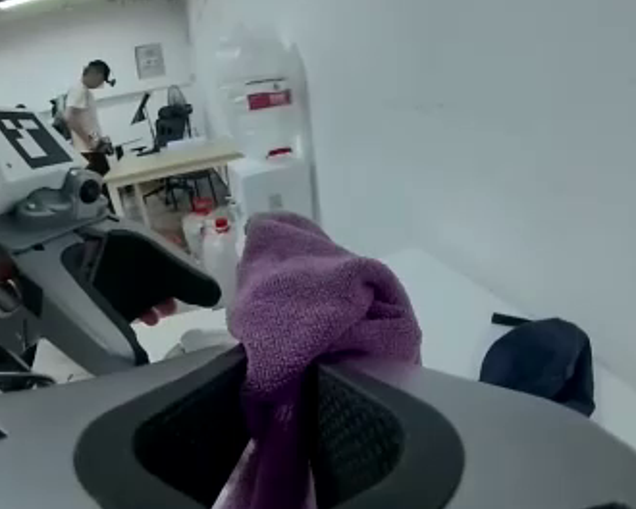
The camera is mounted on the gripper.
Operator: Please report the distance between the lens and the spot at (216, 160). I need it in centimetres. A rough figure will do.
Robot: 171 centimetres
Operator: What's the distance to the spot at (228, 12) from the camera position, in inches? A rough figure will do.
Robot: 57 inches
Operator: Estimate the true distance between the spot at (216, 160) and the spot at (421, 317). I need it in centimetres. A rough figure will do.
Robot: 162 centimetres
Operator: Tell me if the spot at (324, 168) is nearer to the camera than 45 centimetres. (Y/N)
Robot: N
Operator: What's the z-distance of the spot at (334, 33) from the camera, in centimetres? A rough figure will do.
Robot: 69 centimetres
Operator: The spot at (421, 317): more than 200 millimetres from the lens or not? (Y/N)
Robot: Y
